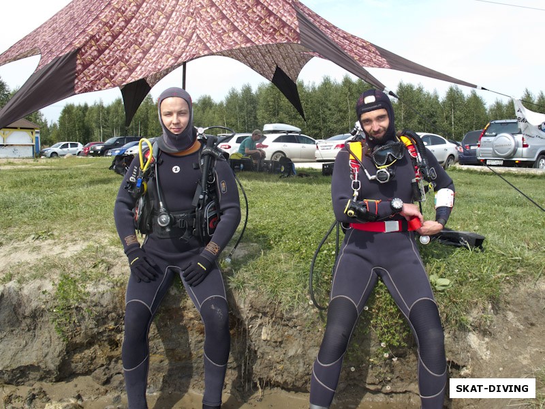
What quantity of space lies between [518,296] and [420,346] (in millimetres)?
1185

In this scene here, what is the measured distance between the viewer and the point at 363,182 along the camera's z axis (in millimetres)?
2863

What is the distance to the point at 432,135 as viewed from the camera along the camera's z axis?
663 inches

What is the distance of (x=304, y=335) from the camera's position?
10.6 feet

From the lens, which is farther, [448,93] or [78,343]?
[448,93]

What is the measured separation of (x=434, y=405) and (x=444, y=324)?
2.45 ft

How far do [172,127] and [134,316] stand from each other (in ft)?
4.12

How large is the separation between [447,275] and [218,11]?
17.7 feet

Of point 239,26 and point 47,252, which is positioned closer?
point 47,252

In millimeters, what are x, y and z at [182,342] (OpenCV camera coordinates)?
(-692, 1065, 3332)

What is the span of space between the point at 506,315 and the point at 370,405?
1220 millimetres

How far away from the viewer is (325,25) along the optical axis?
790 centimetres

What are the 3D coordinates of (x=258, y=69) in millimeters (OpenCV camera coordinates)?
(-346, -3332, 10688)

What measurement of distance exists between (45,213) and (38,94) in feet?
6.75

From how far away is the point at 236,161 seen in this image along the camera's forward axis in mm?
10930

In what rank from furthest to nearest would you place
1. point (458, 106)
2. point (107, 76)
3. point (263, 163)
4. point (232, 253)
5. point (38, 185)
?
1. point (458, 106)
2. point (263, 163)
3. point (38, 185)
4. point (107, 76)
5. point (232, 253)

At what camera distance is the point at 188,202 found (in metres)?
3.01

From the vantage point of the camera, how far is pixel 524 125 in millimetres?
4695

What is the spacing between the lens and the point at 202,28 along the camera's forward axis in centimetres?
669

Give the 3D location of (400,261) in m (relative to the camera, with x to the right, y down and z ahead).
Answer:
(0.82, 0.37, 2.78)

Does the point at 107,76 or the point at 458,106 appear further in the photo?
the point at 458,106

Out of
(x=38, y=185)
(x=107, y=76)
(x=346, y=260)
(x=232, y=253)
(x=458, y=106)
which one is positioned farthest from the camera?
(x=458, y=106)

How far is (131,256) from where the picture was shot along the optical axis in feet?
9.52
